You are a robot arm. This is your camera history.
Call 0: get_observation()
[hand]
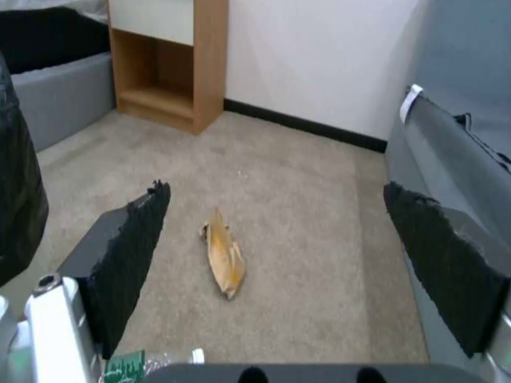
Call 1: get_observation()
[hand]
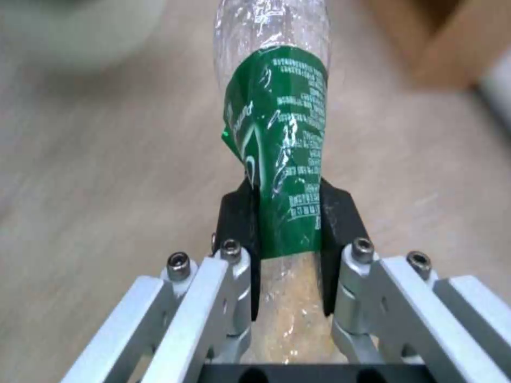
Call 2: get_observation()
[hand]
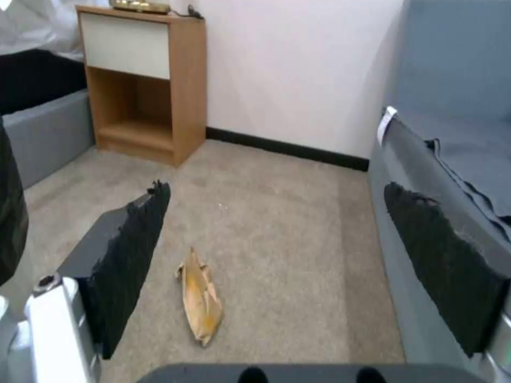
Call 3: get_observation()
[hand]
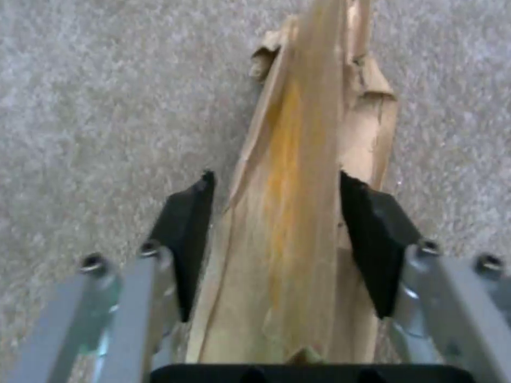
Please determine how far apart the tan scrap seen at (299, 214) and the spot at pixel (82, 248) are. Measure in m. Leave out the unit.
0.117
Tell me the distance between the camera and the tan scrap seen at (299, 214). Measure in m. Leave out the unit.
0.110
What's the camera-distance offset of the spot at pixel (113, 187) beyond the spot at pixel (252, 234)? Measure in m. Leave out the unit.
0.028
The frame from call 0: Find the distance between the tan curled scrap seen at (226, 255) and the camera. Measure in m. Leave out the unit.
0.603
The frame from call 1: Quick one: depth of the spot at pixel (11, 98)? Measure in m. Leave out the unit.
0.346
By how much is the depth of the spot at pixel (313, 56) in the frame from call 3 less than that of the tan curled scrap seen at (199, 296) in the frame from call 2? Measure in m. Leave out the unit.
0.473
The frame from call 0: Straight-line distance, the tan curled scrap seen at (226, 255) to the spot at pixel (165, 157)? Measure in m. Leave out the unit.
0.493
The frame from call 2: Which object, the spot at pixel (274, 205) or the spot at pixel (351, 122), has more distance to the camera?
spot at pixel (351, 122)
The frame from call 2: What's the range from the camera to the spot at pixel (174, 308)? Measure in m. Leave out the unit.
0.603
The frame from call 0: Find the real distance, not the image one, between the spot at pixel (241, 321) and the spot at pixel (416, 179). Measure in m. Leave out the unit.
0.543
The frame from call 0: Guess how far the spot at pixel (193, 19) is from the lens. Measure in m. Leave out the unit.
0.968
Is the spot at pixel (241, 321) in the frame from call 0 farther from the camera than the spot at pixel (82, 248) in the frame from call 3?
yes
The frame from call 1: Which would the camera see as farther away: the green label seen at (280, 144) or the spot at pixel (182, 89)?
spot at pixel (182, 89)
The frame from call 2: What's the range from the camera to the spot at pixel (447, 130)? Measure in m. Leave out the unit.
0.648
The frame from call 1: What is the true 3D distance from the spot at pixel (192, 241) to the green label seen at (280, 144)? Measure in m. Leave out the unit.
0.273
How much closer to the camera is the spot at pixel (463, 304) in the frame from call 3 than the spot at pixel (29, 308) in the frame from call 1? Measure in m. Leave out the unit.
0.198
